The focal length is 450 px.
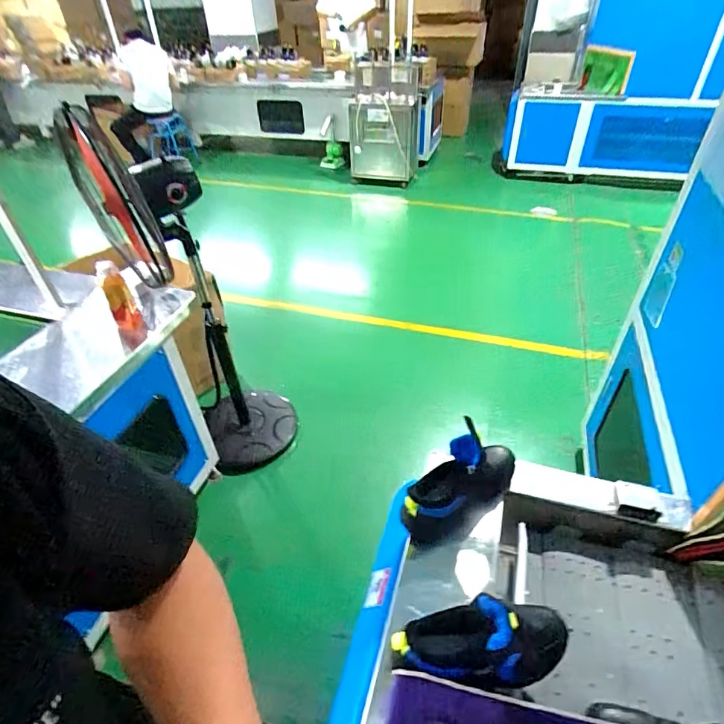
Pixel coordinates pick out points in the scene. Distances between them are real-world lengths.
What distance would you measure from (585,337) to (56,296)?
2.591 m

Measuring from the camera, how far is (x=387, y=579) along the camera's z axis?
834 mm

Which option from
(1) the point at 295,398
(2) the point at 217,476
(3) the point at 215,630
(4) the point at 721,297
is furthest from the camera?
(1) the point at 295,398

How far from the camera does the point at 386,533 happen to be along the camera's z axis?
0.881 m

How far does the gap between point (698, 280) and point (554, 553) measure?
82.7 cm

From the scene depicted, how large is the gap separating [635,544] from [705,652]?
0.573ft

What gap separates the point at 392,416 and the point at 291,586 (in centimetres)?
94.6

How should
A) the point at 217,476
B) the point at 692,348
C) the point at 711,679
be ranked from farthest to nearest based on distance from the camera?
the point at 217,476 > the point at 692,348 > the point at 711,679

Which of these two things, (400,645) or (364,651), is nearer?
(400,645)

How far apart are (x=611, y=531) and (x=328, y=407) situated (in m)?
1.547

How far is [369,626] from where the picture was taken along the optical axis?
78.5 cm

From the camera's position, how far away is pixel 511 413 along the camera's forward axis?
2.157 m

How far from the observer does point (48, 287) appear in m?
1.403

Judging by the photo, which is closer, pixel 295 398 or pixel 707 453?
pixel 707 453

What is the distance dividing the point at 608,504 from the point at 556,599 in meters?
0.202

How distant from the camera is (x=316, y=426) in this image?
2.176 meters

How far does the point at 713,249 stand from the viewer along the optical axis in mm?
1105

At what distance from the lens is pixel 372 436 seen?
207.6 cm

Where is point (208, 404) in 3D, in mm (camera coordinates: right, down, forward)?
(-680, 186, 2009)

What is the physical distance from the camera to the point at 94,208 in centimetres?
118.6

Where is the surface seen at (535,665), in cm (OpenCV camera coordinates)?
(25.0, 43.7, 65.4)

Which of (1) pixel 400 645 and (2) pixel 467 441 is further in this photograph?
(2) pixel 467 441

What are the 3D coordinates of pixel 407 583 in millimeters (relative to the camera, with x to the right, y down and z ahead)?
(79, 381, 780)
